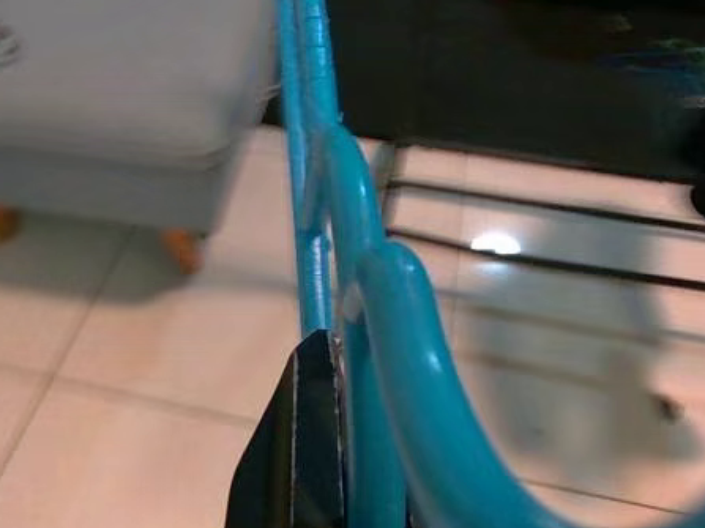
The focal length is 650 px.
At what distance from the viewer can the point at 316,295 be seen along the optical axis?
126 mm

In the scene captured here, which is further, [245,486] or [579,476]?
[579,476]

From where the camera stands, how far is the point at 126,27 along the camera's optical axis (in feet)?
2.838

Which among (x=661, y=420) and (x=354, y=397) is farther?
(x=661, y=420)

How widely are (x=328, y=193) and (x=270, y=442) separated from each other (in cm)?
3.8

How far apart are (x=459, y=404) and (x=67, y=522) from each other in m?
0.879

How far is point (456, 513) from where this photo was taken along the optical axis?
0.063 metres

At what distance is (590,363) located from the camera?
39.14 inches

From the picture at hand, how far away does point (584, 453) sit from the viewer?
900 millimetres

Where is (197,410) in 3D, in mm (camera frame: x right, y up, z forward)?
(-218, -207, 903)

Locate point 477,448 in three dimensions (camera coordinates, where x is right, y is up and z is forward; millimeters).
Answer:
(12, -18, 65)

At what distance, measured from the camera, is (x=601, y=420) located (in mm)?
935

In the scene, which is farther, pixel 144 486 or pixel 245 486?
pixel 144 486

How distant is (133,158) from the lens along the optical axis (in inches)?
31.53

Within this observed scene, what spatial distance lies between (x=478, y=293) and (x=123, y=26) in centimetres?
67.3

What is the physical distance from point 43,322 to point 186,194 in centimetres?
34.2

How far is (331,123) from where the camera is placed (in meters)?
0.109
